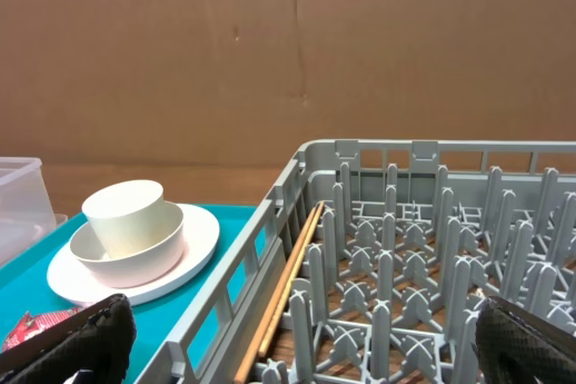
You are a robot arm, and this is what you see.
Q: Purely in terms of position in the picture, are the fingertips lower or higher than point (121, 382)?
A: higher
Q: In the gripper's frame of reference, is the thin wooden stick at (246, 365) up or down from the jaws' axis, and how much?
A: 15.6 centimeters down
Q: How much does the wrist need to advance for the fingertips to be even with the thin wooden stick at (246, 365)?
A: about 10.8 centimeters
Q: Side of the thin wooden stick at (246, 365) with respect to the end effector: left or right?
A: left
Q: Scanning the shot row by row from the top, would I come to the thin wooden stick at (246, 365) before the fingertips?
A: no
